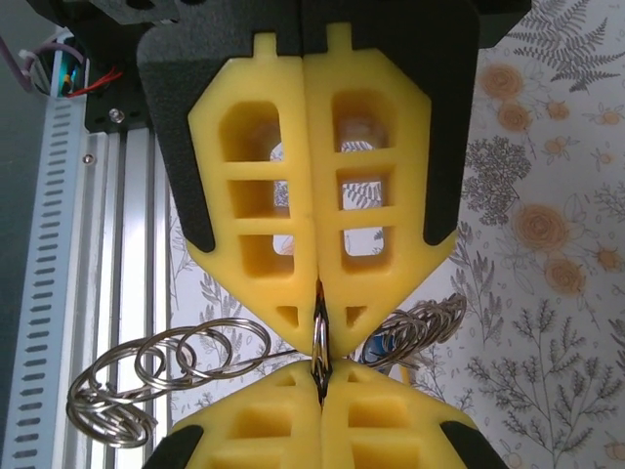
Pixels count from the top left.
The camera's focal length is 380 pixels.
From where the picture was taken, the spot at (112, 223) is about 13 in away.
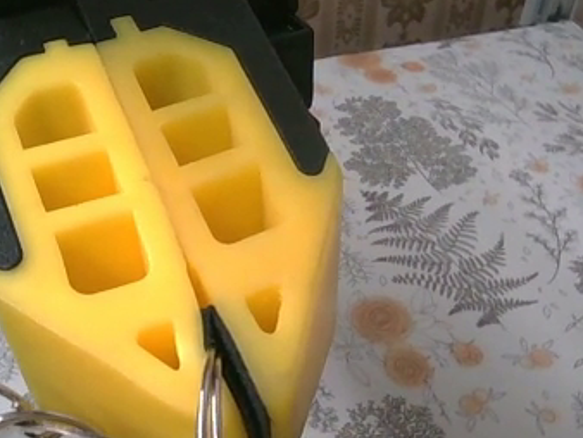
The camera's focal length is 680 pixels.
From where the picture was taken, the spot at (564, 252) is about 20 in away.
